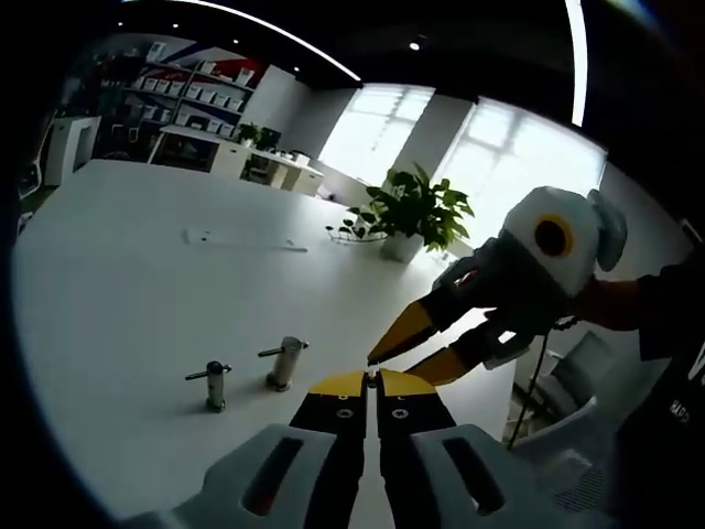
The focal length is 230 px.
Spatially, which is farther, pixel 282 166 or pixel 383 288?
pixel 282 166

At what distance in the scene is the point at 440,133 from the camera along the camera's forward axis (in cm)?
256.5

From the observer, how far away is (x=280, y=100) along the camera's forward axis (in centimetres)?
420.5

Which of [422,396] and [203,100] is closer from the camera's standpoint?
[422,396]

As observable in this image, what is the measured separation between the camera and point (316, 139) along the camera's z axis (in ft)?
14.249

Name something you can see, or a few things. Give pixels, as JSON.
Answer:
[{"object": "bench", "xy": [132, 243]}]

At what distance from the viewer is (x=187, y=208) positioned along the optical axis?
427 mm

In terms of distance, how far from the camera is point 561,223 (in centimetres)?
9.5

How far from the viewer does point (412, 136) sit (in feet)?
9.262

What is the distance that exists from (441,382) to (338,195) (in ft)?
12.830

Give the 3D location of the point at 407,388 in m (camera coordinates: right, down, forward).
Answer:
(0.017, 0.050, 0.087)

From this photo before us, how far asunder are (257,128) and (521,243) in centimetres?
354.2

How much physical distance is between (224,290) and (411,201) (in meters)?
0.670

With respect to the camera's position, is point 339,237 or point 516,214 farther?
point 339,237

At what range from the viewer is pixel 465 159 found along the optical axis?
2428 mm

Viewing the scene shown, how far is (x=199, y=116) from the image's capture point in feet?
9.946

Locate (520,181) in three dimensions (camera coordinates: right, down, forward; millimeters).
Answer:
(1690, -950, 2025)

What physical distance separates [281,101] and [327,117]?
1.378 meters
